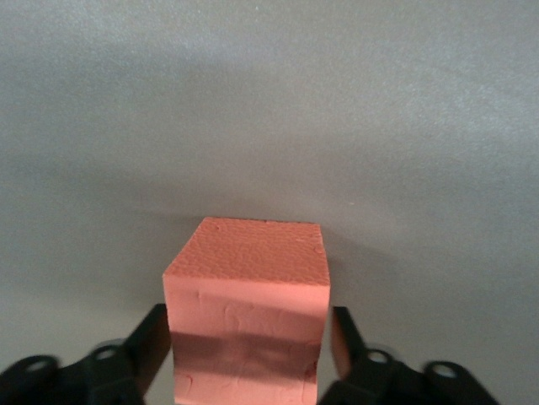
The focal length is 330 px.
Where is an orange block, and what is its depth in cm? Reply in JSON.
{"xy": [248, 282], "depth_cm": 11.1}
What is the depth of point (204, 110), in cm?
14.9
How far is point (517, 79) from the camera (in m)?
0.13
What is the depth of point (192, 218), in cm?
16.7
